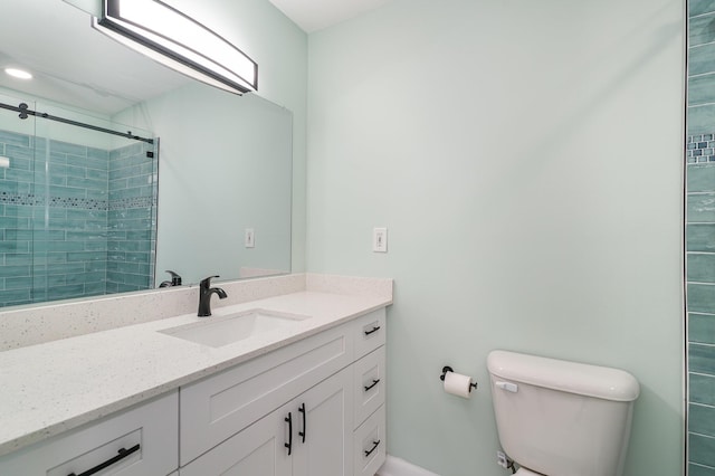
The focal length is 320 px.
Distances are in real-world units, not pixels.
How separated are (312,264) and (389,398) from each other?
84cm

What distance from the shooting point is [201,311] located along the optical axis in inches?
50.1

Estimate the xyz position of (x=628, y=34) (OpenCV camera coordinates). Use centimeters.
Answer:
(97, -73, 115)

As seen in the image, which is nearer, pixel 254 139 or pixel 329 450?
pixel 329 450

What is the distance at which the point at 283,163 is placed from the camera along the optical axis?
183 centimetres

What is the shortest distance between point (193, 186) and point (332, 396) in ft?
3.39

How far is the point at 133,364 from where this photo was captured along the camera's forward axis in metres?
0.81

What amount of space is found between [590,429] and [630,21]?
1.41m

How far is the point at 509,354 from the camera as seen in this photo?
1.28m

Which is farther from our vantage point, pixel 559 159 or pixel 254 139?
pixel 254 139

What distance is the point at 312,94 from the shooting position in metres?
1.93

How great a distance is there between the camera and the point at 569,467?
3.52 feet

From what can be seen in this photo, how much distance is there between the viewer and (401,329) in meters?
1.62

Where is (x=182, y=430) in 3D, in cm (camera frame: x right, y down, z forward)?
(-41, 45, 76)

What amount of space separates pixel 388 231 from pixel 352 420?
0.87 m

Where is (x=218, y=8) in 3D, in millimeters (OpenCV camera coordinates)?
(-624, -1030, 1447)

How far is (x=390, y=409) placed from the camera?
5.41ft

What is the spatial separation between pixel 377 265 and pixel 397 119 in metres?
0.75

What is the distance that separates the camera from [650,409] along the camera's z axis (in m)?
1.12

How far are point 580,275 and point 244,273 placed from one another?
1454 millimetres

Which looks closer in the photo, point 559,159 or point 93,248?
point 93,248
